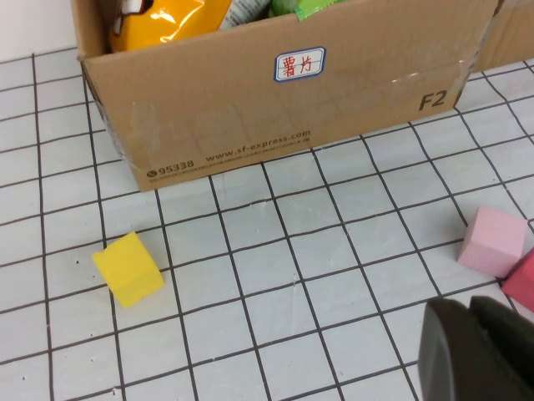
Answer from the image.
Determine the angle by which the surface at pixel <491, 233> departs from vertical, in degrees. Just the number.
90

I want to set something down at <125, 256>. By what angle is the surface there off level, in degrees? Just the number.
1

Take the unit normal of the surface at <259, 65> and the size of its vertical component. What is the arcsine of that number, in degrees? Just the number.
2

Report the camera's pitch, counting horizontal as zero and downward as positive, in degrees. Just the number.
57

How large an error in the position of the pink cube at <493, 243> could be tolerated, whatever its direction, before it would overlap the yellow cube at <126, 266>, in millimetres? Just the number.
232

